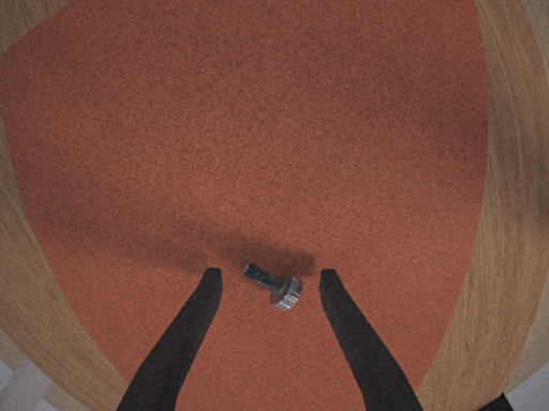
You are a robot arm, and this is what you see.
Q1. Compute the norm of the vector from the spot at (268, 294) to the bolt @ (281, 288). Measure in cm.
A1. 3 cm

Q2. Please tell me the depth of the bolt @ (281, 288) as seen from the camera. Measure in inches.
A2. 6 in

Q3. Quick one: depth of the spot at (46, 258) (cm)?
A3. 17 cm

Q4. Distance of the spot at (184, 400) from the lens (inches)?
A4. 10 in

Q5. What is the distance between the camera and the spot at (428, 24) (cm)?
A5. 11 cm

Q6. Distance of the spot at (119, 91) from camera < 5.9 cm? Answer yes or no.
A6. No

